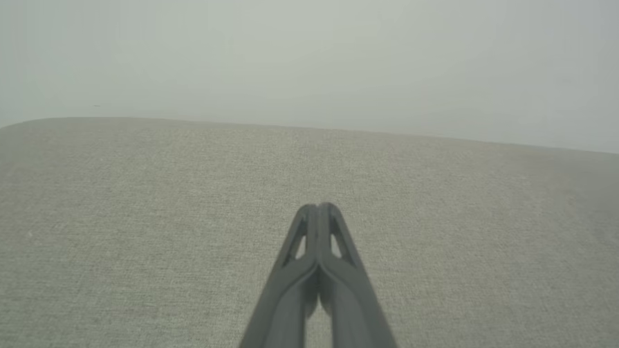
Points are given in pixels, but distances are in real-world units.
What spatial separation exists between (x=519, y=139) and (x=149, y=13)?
2.544 ft

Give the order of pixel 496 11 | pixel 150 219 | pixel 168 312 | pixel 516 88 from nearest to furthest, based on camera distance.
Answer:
pixel 168 312 < pixel 150 219 < pixel 496 11 < pixel 516 88

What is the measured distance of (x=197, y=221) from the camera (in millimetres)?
288

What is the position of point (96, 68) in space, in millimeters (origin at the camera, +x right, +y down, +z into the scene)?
(-399, -199, 659)

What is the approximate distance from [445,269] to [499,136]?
0.582m

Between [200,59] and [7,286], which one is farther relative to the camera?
[200,59]

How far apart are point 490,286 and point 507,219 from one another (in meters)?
0.098

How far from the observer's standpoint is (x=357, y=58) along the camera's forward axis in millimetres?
638

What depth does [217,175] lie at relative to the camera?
35.1cm

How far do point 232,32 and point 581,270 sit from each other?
60.8 cm

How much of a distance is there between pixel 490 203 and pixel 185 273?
293 mm

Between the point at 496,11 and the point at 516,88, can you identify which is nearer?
the point at 496,11

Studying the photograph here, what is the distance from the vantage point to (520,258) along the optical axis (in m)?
0.270

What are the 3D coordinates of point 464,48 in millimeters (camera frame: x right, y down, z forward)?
(290, -237, 624)

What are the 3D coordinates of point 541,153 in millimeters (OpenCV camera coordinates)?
(334, -30, 464)

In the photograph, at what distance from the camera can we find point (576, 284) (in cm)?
24.8

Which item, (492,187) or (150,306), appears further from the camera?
(492,187)

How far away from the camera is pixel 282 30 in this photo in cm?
61.5

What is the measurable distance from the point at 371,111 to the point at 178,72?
0.379 meters

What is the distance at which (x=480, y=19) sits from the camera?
0.598m

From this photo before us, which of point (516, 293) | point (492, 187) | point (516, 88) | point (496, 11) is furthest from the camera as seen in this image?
point (516, 88)

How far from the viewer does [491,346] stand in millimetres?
205

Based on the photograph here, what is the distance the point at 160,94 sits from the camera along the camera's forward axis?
26.87 inches
